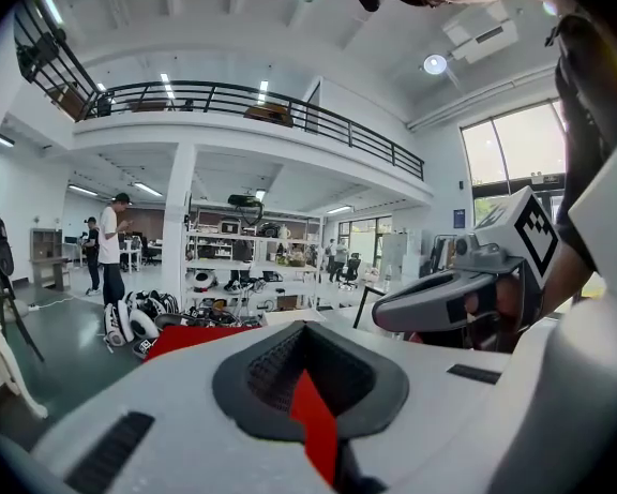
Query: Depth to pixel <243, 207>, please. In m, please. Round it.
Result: 2.1 m.
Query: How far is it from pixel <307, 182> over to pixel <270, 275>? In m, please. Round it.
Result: 2.4 m.
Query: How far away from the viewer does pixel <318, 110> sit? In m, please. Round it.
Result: 2.5 m.
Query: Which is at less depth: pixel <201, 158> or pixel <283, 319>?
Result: Pixel <283, 319>.
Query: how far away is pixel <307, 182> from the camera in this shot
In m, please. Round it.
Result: 3.8 m.
